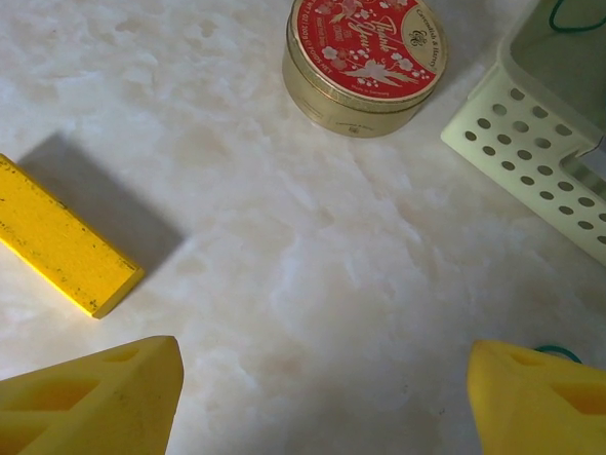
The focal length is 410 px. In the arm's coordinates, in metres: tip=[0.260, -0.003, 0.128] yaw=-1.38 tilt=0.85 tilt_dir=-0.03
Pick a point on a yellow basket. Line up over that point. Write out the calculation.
Yellow basket: at (531, 126)
Going straight down, the gripper lands at: (264, 362)
Error right in the image ≈ 0.122 m
Error up in the image ≈ 0.114 m
Image right, in the arm's axes = (cos(yaw), sin(yaw)) = (cos(-1.38), sin(-1.38)) = (0.190, -0.982)
Image up, in the arm's axes = (-sin(yaw), cos(yaw)) = (0.982, 0.190)
Move = error right × image right + error up × image up = 0.122 × (0.190, -0.982) + 0.114 × (0.982, 0.190) = (0.135, -0.098) m
Target = tip + move = (0.260, -0.003) + (0.135, -0.098) = (0.395, -0.101) m
Length of the move = √(0.135² + (-0.098)²) = 0.167 m
Lined up to begin with (within 0.02 m)? 0.167 ≥ 0.02, so no
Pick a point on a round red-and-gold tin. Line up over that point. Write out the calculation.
Round red-and-gold tin: at (365, 60)
Going straight down, the gripper lands at: (264, 362)
Error right in the image ≈ 0.042 m
Error up in the image ≈ 0.162 m
Image right, in the arm's axes = (cos(yaw), sin(yaw)) = (cos(-1.38), sin(-1.38)) = (0.190, -0.982)
Image up, in the arm's axes = (-sin(yaw), cos(yaw)) = (0.982, 0.190)
Move = error right × image right + error up × image up = 0.042 × (0.190, -0.982) + 0.162 × (0.982, 0.190) = (0.167, -0.010) m
Target = tip + move = (0.260, -0.003) + (0.167, -0.010) = (0.427, -0.013) m
Length of the move = √(0.167² + (-0.010)²) = 0.167 m
Lined up to begin with (within 0.02 m)? 0.167 ≥ 0.02, so no
